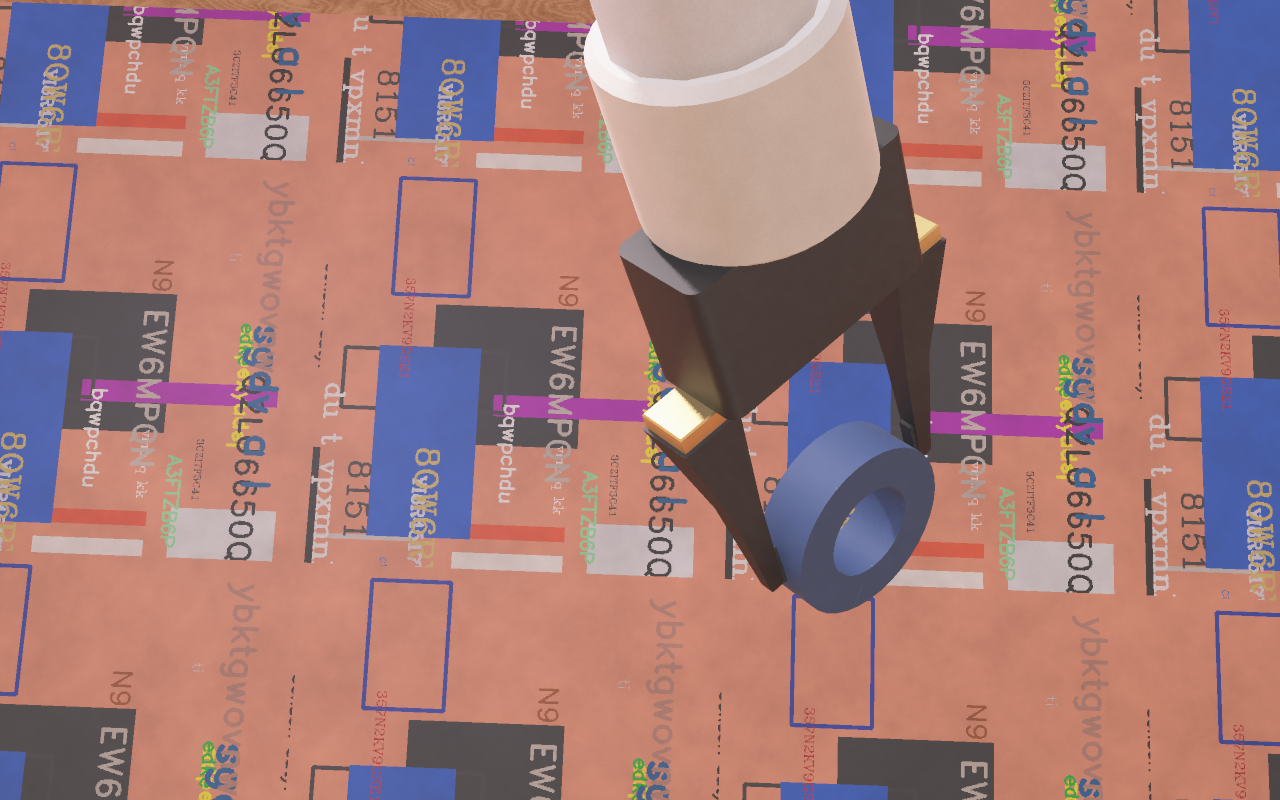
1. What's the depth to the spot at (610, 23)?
0.35 meters
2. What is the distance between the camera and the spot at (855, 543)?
0.51 meters
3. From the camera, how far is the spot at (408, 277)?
1.41 meters
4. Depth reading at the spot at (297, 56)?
1.45 meters
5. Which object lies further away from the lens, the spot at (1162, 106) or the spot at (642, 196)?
the spot at (1162, 106)
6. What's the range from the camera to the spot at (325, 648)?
1.35 meters
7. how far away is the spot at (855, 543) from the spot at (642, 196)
0.18 meters
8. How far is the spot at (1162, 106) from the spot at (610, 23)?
1.21 meters
